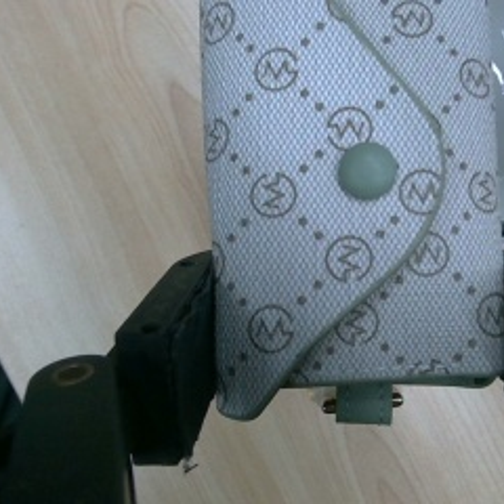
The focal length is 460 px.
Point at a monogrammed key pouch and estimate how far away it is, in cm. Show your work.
Location: (353, 190)
Edges: (212, 210), (497, 195)
Size in the image = √((497 - 212)² + (210 - 195)²) = 285 px
Real size ≈ 5.4 cm
Depth = focal length · real size / size in the image = 460 · 5.4 / 285 = 8.7 cm
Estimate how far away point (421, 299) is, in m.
0.083
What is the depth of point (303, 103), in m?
0.082
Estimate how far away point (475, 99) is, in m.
0.085
